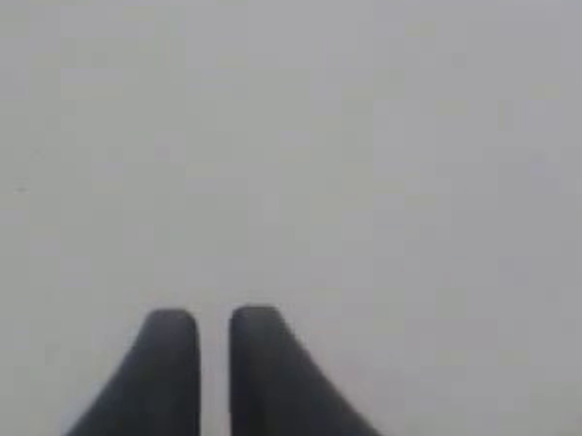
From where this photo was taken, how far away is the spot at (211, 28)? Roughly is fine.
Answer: Around 26 in
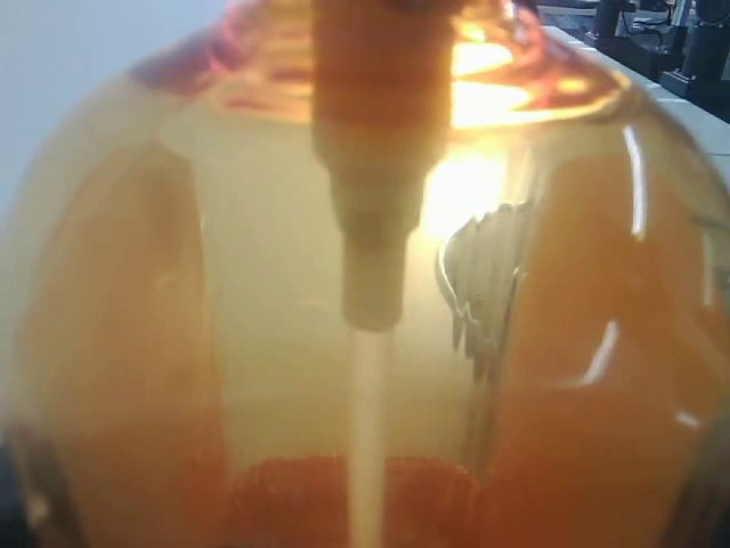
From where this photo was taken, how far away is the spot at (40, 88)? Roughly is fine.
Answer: Around 14 in
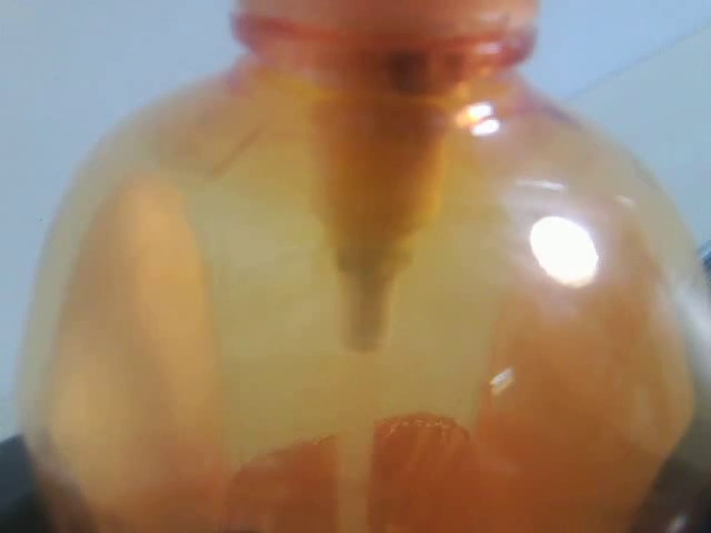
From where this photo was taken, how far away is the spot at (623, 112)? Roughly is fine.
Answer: Around 16 in
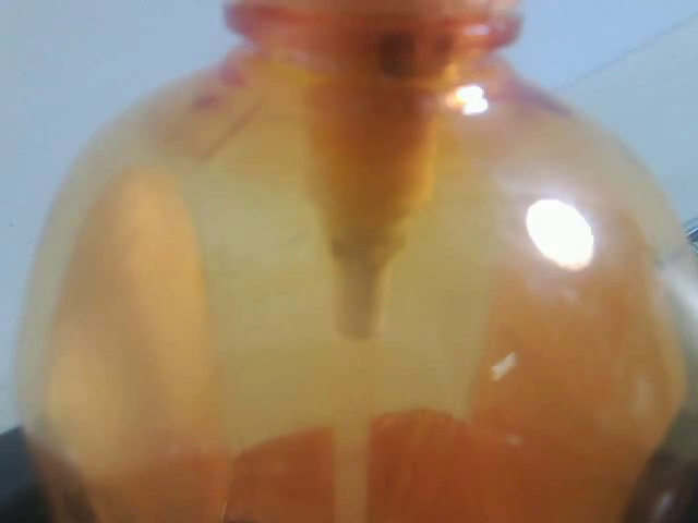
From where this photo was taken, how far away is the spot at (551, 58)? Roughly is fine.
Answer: Around 17 in
